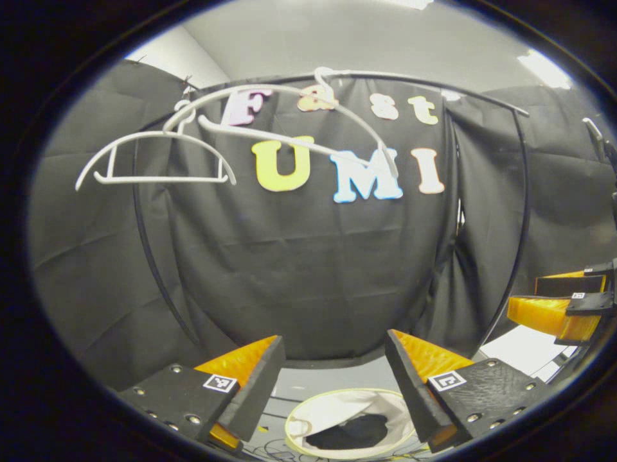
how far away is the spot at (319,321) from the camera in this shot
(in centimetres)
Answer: 98.4 cm
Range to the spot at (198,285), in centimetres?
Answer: 104.5 cm
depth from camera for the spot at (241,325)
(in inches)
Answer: 41.6 in
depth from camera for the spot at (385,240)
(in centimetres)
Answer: 89.6 cm
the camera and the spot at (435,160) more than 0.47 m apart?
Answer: yes
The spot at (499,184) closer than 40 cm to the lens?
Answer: no
